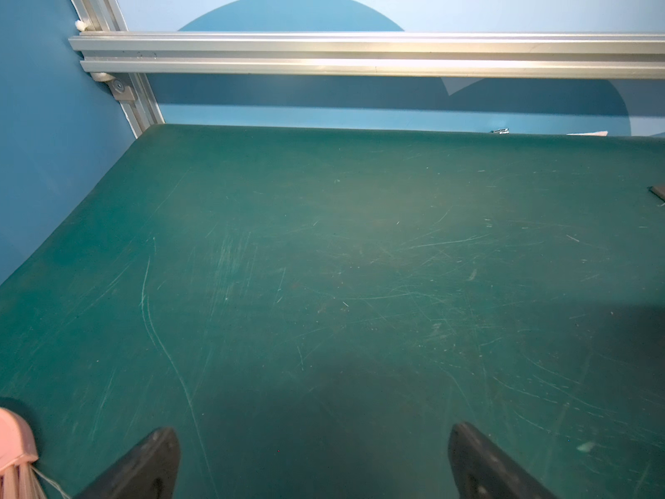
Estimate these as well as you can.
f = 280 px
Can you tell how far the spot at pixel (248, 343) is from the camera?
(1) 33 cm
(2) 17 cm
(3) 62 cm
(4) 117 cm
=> 2
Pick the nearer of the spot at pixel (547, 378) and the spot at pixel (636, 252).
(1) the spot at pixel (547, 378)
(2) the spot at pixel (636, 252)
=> 1
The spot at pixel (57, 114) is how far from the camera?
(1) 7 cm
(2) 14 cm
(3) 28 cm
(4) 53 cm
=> 3
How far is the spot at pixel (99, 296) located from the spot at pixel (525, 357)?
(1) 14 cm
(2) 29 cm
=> 2
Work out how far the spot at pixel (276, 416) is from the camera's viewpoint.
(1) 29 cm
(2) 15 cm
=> 2
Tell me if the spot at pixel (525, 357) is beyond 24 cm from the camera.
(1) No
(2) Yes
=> 1
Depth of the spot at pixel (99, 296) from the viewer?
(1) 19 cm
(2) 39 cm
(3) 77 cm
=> 1
